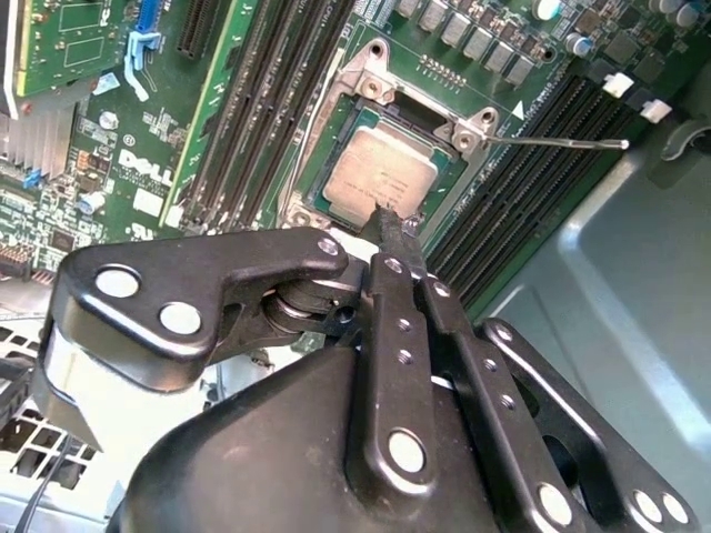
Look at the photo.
How much distance lies between the surface at (x=670, y=201) and the surface at (x=134, y=366), point to point?
Around 19.5cm

the depth at the surface at (x=26, y=247)?
Around 23.7cm

does the surface at (x=263, y=509) exceed 3cm in distance from the camera
Yes

the depth at the surface at (x=134, y=366)?
Around 6.4cm

